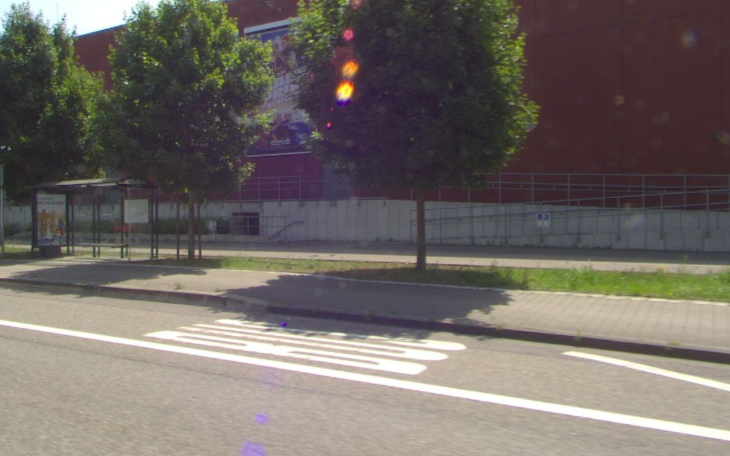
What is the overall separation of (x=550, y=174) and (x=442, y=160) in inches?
505

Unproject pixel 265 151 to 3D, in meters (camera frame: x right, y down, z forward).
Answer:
(-5.07, -3.73, 30.44)

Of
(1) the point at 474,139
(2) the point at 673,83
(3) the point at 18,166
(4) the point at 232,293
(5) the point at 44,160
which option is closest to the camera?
(4) the point at 232,293

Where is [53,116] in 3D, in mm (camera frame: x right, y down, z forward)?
(-10479, -3590, 19457)

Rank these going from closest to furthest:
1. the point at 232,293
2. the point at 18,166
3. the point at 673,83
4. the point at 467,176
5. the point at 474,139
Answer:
the point at 232,293
the point at 474,139
the point at 467,176
the point at 18,166
the point at 673,83

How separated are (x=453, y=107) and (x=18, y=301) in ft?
30.6

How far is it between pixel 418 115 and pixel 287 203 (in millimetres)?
15605

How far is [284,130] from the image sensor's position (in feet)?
98.0

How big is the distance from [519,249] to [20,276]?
1491 cm

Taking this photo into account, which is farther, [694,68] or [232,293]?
[694,68]

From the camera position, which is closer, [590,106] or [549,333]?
[549,333]

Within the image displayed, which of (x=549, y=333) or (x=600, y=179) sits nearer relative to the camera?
(x=549, y=333)

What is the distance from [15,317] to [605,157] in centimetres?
2059

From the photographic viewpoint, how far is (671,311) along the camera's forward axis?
963 centimetres

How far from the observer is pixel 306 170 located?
96.4ft

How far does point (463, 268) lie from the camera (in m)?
15.1

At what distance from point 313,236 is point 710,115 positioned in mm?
15471

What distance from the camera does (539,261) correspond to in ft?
56.7

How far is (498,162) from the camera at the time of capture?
13.3 m

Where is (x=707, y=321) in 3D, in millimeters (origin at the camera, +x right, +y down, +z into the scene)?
(4713, 1238, 9021)

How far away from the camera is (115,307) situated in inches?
420

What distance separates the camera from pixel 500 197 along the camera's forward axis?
996 inches

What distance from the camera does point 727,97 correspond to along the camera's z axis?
71.5 ft
